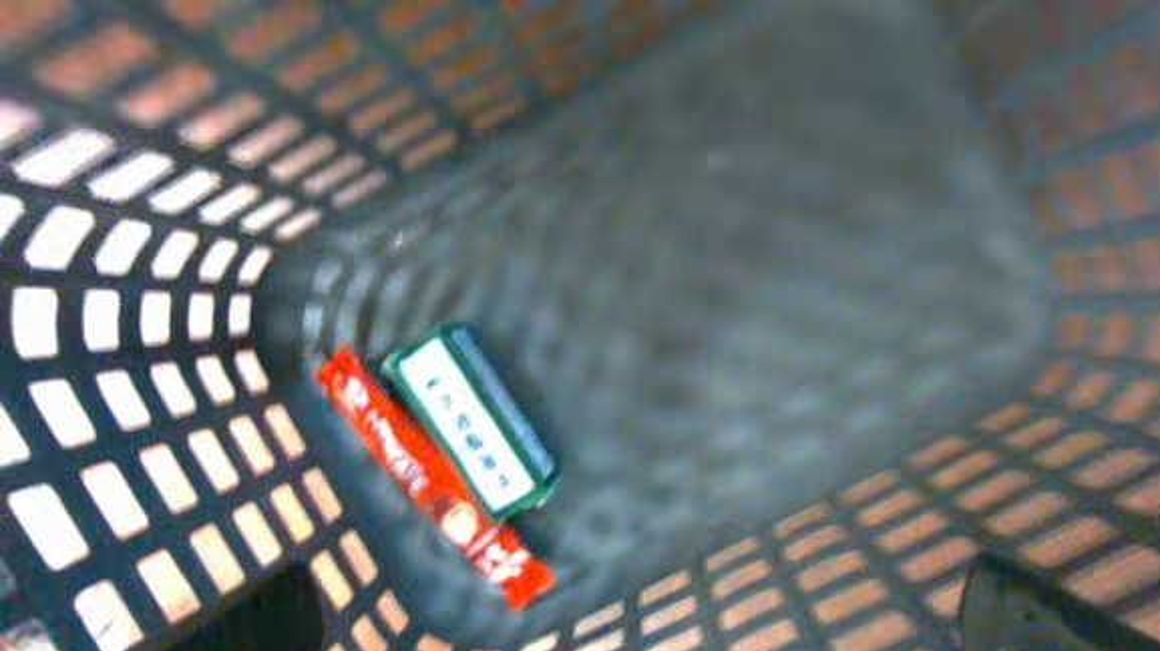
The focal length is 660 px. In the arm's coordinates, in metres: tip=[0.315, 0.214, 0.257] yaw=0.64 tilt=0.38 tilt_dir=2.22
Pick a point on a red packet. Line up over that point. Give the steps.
Red packet: pixel (423, 471)
Going straight down, the gripper lands at: (644, 393)
Error right in the picture ≈ -0.109 m
Error up in the picture ≈ -0.040 m
Picture right, in the arm's axes = (cos(yaw), sin(yaw)) = (cos(0.64), sin(0.64)) = (0.802, 0.597)
Picture up, in the arm's axes = (-sin(yaw), cos(yaw)) = (-0.597, 0.802)
Move = error right × picture right + error up × picture up = -0.109 × (0.802, 0.597) + (-0.040) × (-0.597, 0.802) = (-0.064, -0.097) m
New position = tip + move = (0.315, 0.214) + (-0.064, -0.097) = (0.251, 0.117) m
Length of the move = √((-0.064)² + (-0.097)²) = 0.116 m
Lined up already (within 0.02 m)? 0.116 ≥ 0.02, so no
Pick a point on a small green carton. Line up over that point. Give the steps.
Small green carton: pixel (439, 372)
Going straight down, the gripper lands at: (644, 393)
Error right in the picture ≈ -0.095 m
Error up in the picture ≈ 0.012 m
Picture right, in the arm's axes = (cos(yaw), sin(yaw)) = (cos(0.64), sin(0.64)) = (0.802, 0.597)
Picture up, in the arm's axes = (-sin(yaw), cos(yaw)) = (-0.597, 0.802)
Move = error right × picture right + error up × picture up = -0.095 × (0.802, 0.597) + 0.012 × (-0.597, 0.802) = (-0.083, -0.047) m
New position = tip + move = (0.315, 0.214) + (-0.083, -0.047) = (0.232, 0.167) m
Length of the move = √((-0.083)² + (-0.047)²) = 0.095 m
Lined up already (within 0.02 m)? 0.095 ≥ 0.02, so no
